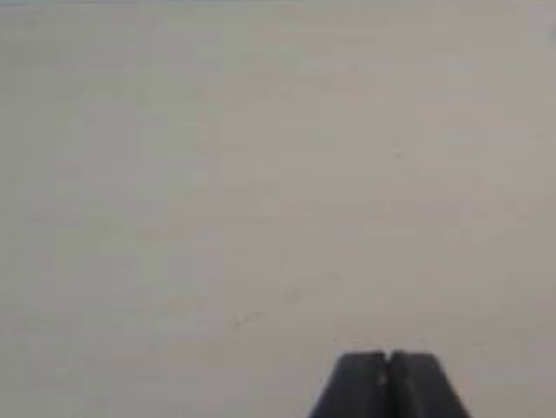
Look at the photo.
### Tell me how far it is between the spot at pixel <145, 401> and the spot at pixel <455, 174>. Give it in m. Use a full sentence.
The 3D distance between the spot at pixel <145, 401> and the spot at pixel <455, 174> comes to 0.173 m.

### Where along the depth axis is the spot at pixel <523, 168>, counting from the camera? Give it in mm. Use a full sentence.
Looking through the camera, the spot at pixel <523, 168> is about 388 mm away.

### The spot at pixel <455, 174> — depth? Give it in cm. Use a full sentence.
Measured from the camera, the spot at pixel <455, 174> is 38.7 cm away.

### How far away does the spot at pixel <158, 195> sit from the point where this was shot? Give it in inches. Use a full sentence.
The camera is separated from the spot at pixel <158, 195> by 15.2 in.

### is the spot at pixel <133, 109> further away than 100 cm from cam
No

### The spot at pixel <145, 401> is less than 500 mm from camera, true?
Yes

